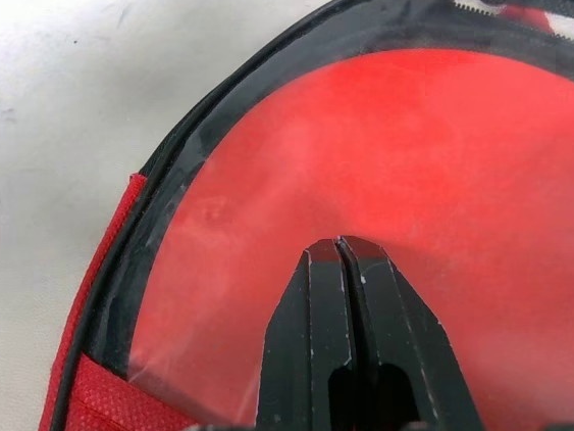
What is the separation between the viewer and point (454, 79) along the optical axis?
0.12 meters

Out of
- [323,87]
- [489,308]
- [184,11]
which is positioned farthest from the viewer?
[184,11]

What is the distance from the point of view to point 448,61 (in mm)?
123

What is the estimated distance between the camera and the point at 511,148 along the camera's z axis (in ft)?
0.36

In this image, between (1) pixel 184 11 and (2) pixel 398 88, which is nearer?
(2) pixel 398 88

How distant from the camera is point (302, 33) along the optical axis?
13.2 cm

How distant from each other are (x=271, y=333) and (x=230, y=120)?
74 millimetres

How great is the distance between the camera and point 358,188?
111 millimetres

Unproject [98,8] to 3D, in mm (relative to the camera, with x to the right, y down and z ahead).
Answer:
(-81, -89, 171)

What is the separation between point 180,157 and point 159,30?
3.00 inches

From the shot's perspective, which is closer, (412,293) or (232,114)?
(412,293)

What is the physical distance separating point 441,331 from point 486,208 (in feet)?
0.17

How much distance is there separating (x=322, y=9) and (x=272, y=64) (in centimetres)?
2.9

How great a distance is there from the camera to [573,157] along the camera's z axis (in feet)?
0.35

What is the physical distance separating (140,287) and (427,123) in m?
0.09

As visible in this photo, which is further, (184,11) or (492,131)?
(184,11)

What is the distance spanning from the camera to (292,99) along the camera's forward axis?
0.12 meters

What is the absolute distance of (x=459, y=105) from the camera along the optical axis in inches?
4.62

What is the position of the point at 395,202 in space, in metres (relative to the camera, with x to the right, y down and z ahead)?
(0.029, -0.003, 0.108)

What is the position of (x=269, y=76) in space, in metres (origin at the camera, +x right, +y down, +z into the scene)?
(-0.005, -0.044, 0.127)

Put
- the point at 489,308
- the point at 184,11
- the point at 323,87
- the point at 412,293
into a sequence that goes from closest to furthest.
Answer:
the point at 412,293, the point at 489,308, the point at 323,87, the point at 184,11

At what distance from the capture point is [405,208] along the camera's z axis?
0.352ft

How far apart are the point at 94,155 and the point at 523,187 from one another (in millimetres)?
136
